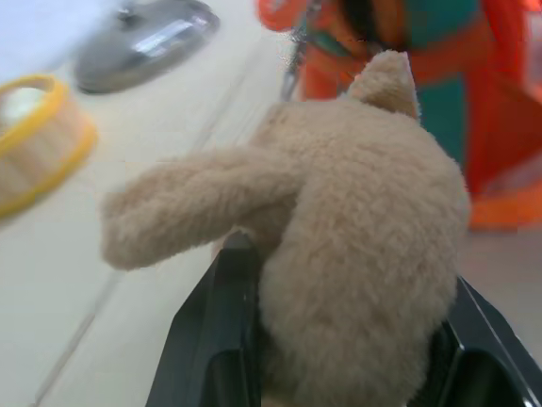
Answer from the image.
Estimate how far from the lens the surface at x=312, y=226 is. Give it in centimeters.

6.2 centimeters

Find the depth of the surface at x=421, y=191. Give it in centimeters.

6.2 centimeters

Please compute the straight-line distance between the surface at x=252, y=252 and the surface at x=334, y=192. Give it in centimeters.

2.0 centimeters

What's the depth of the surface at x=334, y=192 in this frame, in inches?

2.5 inches

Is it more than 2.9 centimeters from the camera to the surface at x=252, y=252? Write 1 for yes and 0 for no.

1

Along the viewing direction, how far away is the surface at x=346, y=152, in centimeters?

6.8 centimeters

